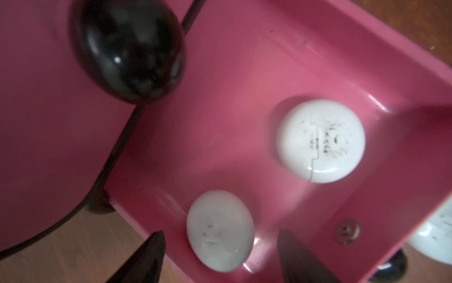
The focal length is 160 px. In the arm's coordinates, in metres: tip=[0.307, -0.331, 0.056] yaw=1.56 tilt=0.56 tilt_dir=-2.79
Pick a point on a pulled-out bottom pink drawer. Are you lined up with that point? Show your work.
Pulled-out bottom pink drawer: at (244, 73)
Spot straight below the gripper: (226, 226)
Error right in the picture ≈ 0.013 m
Error up in the picture ≈ 0.105 m
Picture right, in the arm's axes = (cos(yaw), sin(yaw)) = (cos(1.56), sin(1.56)) = (0.011, 1.000)
Picture up, in the arm's axes = (-sin(yaw), cos(yaw)) = (-1.000, 0.011)
Move = error right × picture right + error up × picture up = 0.013 × (0.011, 1.000) + 0.105 × (-1.000, 0.011) = (-0.105, 0.014) m
Goal = tip + move = (0.307, -0.331) + (-0.105, 0.014) = (0.202, -0.317) m
Length of the move = √((-0.105)² + 0.014²) = 0.106 m
Lined up (within 0.02 m)? 0.106 ≥ 0.02, so no
